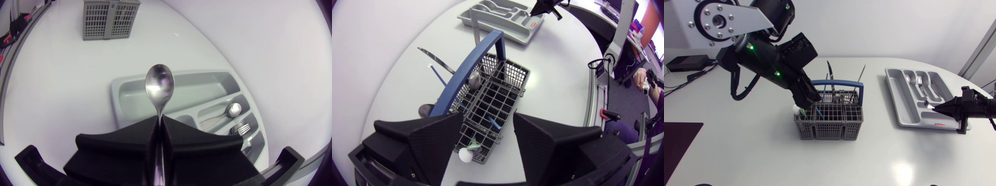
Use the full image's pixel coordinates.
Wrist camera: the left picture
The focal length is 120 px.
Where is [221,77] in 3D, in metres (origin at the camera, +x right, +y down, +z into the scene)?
(0.195, -0.032, 0.345)

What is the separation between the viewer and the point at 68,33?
9.66 inches

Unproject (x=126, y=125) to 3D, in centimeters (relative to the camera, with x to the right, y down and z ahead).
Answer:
(-4.9, 5.5, 15.5)

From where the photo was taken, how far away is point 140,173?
1.28 inches

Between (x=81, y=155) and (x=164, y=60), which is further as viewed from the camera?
(x=164, y=60)

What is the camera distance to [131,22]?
28.1 centimetres

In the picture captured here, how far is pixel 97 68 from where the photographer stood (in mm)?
227

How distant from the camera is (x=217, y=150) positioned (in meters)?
0.04

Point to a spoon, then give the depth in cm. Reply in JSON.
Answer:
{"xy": [159, 87], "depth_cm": 10.8}

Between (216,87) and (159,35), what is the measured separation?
0.900 ft

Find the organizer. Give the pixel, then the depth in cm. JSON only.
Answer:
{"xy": [130, 98], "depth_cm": 21.7}

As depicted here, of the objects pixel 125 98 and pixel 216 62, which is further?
pixel 216 62

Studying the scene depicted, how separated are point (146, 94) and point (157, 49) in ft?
0.58

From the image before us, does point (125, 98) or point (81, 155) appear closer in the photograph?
point (81, 155)

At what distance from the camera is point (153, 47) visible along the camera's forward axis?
1.138 feet

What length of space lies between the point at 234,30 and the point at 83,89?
0.69m

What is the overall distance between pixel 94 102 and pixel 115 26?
0.20 meters

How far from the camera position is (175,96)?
263 millimetres

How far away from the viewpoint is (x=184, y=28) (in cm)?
56.4
